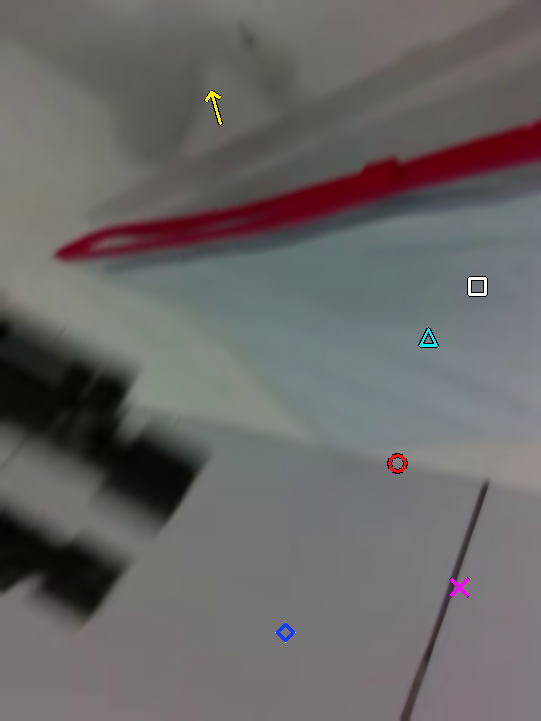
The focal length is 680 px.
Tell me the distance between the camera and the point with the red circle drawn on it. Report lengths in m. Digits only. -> 0.45
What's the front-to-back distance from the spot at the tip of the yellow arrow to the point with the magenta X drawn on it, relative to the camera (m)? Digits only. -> 0.12
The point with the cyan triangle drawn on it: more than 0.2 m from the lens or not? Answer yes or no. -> Yes.
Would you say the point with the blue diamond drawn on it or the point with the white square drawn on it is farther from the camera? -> point with the blue diamond drawn on it
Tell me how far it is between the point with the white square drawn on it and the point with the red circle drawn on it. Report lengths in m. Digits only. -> 0.19
